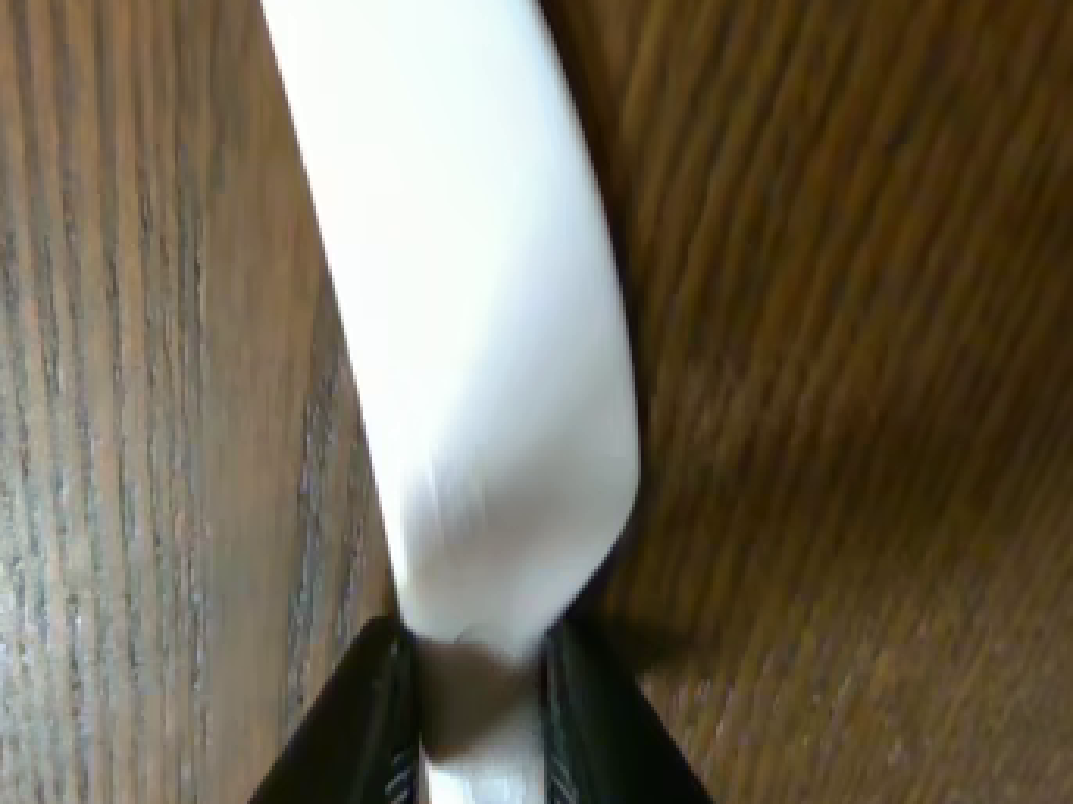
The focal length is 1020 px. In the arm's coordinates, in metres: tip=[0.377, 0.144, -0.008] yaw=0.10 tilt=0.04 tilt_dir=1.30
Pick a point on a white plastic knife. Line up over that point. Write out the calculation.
White plastic knife: at (436, 120)
Where the gripper would land: (481, 668)
Error right in the picture ≈ -0.004 m
Error up in the picture ≈ 0.052 m
Picture right, in the arm's axes = (cos(yaw), sin(yaw)) = (cos(0.10), sin(0.10)) = (0.995, 0.100)
Picture up, in the arm's axes = (-sin(yaw), cos(yaw)) = (-0.100, 0.995)
Move = error right × picture right + error up × picture up = -0.004 × (0.995, 0.100) + 0.052 × (-0.100, 0.995) = (-0.009, 0.051) m
Goal = tip + move = (0.377, 0.144) + (-0.009, 0.051) = (0.368, 0.195) m
Length of the move = √((-0.009)² + 0.051²) = 0.052 m
Lined up before moving (within 0.02 m)? 0.052 ≥ 0.02, so no
